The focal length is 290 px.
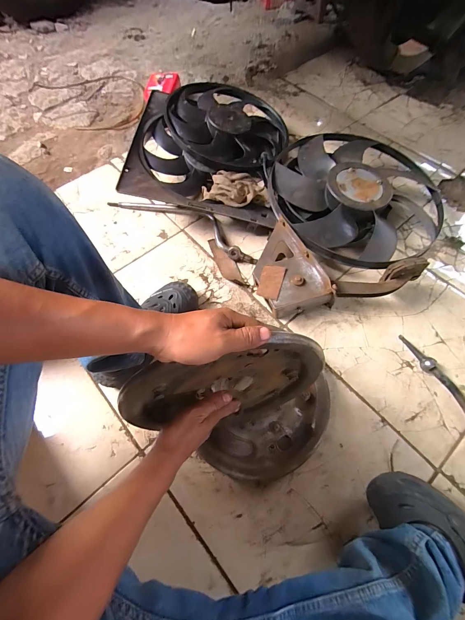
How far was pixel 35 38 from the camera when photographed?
119.1cm

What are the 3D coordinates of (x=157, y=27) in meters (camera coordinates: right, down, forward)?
(-0.327, -1.231, 1.249)

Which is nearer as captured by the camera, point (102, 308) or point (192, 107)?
point (102, 308)

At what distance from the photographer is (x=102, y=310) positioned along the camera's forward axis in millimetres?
267

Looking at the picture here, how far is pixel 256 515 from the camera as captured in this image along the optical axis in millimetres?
513

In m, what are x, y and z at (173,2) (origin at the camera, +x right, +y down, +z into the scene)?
(-0.271, -1.423, 1.325)

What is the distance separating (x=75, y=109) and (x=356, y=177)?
1.001 meters

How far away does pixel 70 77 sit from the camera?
111.4 centimetres

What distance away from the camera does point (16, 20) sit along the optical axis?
1.207m

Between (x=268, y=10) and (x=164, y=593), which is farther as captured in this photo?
(x=268, y=10)

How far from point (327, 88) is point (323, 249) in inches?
30.20

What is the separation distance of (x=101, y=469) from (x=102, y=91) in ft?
4.183

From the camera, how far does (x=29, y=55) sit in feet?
3.870

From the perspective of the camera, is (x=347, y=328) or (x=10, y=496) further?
(x=347, y=328)

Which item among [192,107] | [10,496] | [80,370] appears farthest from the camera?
[192,107]

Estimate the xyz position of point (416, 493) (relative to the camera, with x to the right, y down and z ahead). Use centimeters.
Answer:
(28.9, 28.8, 45.0)

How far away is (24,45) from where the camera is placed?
1196mm

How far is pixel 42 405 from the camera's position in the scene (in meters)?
0.601

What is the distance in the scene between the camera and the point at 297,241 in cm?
68.2

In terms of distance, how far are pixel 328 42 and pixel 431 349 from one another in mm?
1217

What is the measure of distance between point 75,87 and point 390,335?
1.374m

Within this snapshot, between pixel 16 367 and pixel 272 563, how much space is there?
50.0cm

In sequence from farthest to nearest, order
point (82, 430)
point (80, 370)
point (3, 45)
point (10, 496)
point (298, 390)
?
point (3, 45)
point (80, 370)
point (82, 430)
point (298, 390)
point (10, 496)
